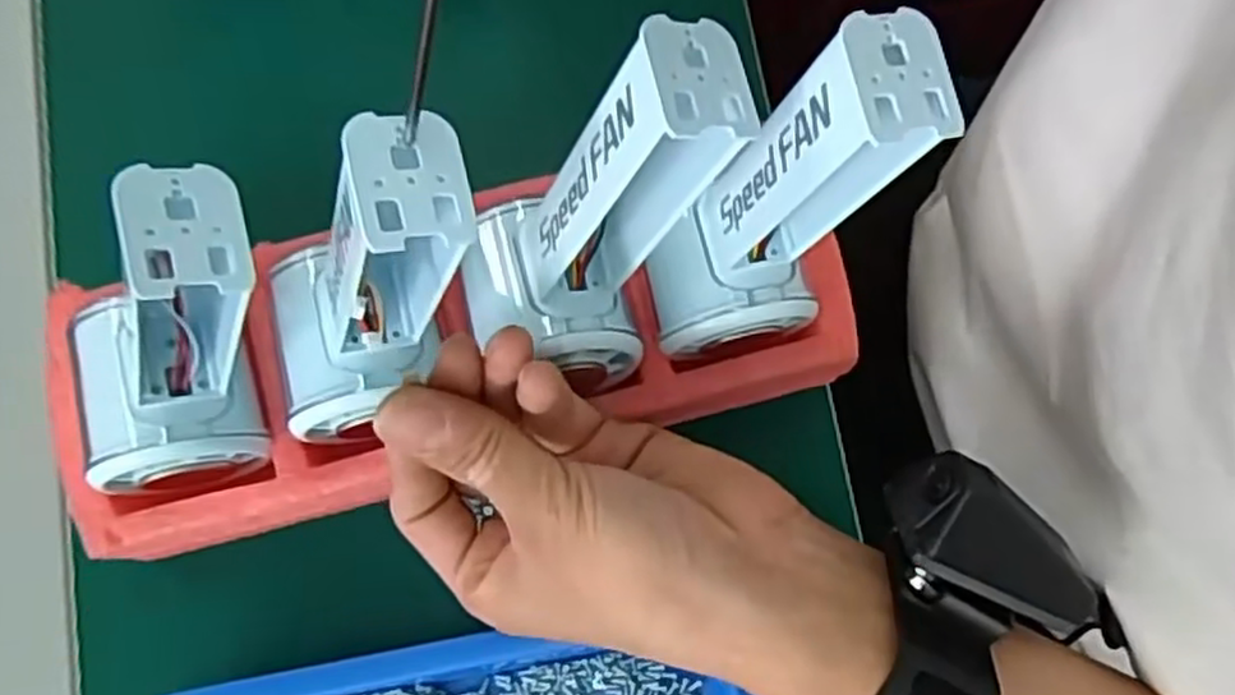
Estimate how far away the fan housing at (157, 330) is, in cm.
25.9
